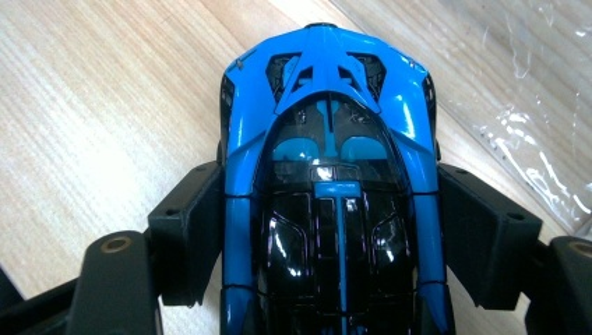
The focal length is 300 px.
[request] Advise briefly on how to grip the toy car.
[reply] Gently, by both sides
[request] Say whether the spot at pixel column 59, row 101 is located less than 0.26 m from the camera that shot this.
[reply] yes
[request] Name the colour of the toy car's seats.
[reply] Blue
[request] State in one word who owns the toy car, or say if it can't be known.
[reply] Unknown
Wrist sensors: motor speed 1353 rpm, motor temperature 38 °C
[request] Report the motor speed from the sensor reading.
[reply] 1353 rpm
